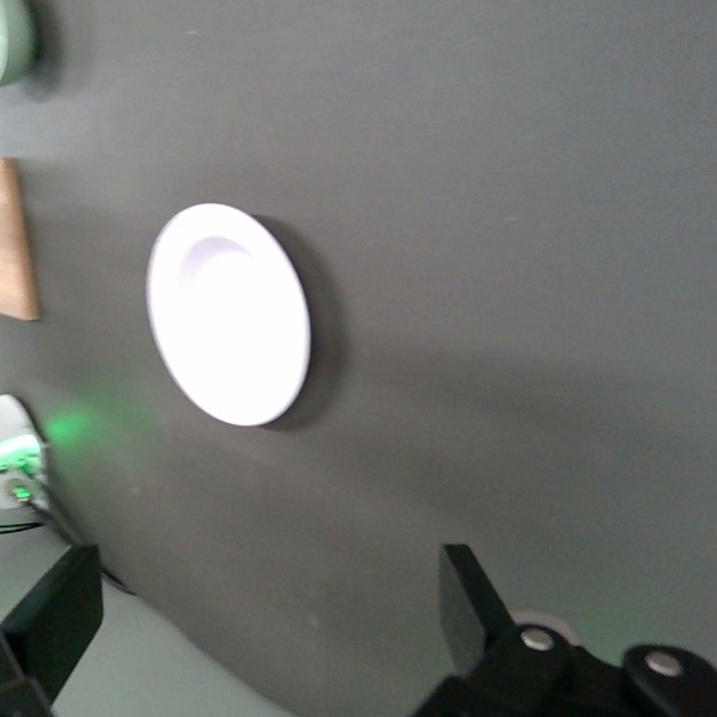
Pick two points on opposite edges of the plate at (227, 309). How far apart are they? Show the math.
Real size ≈ 21.7 cm
Opposite edges: (192, 207), (264, 422)
Apparent size = √((264 − 192)² + (422 − 207)²) = 227 px
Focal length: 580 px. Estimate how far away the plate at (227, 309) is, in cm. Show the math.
Depth = focal length × real size / apparent size = 580 × 21.7 / 227 = 55.4 cm
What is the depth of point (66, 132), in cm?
71.2
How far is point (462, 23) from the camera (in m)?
0.384
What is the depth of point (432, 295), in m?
0.451
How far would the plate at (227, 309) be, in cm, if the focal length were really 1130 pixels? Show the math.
Depth = focal length × real size / apparent size = 1130 × 21.7 / 227 = 108.0 cm
